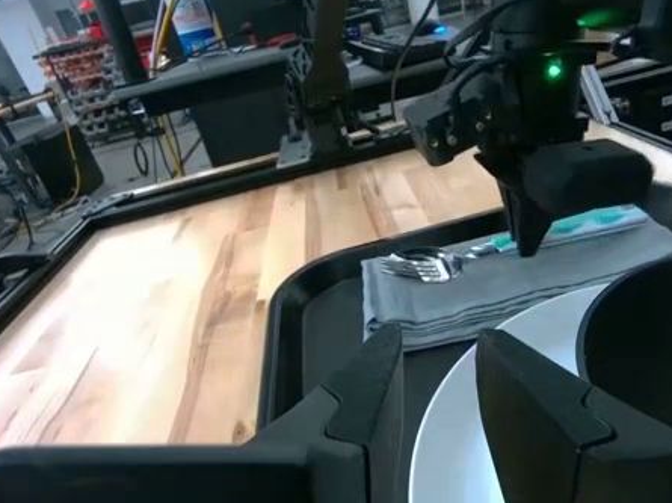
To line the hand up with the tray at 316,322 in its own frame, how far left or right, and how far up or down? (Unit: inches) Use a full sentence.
The alignment correction needed for the tray at 316,322 in the tool frame is 2.9 in to the left and 4.8 in down.
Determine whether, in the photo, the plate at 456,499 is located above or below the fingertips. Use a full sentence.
The plate at 456,499 appears below the fingertips in the photo.
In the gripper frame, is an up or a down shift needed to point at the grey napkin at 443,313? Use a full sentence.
In the gripper's frame, pointing straight at the grey napkin at 443,313 requires the gripper to move down.
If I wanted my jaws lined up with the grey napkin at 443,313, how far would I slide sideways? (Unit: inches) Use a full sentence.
Compared with the fingertips, the grey napkin at 443,313 sits off to the side by 0.9 in to the right.
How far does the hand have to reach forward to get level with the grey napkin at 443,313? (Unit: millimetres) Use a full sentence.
In the gripper's forward direction, the gap from the tips to the grey napkin at 443,313 measures 216 mm.
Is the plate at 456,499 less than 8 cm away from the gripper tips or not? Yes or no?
no
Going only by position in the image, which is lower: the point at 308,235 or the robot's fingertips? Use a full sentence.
The robot's fingertips are lower in the image.
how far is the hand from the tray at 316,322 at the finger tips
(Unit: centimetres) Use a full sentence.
Measured from the fingertips, the tray at 316,322 is 28.3 cm away.
